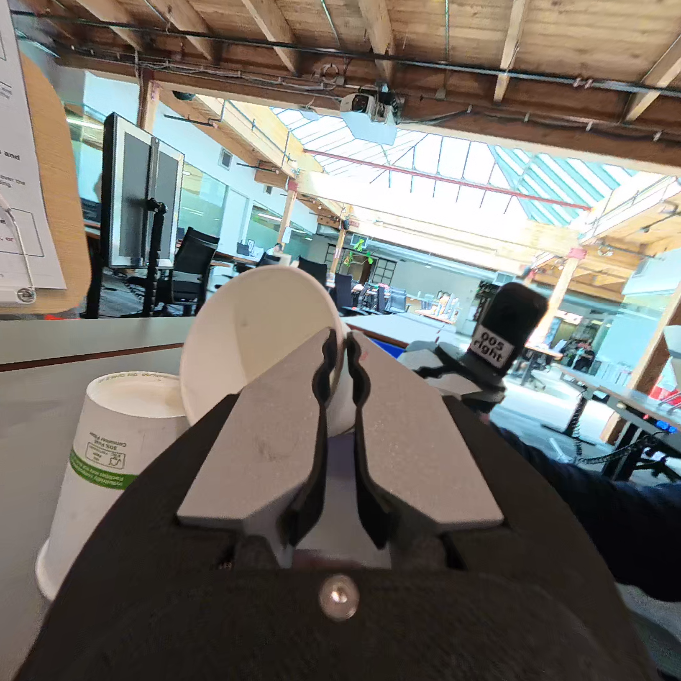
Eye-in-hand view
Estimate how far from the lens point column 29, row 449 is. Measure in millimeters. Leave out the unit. 270
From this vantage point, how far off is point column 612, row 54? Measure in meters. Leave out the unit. 3.134
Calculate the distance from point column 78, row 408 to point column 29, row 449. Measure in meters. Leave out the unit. 0.081
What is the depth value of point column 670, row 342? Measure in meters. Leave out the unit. 2.214
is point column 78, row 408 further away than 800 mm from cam no
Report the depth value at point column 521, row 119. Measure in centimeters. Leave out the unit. 377.1
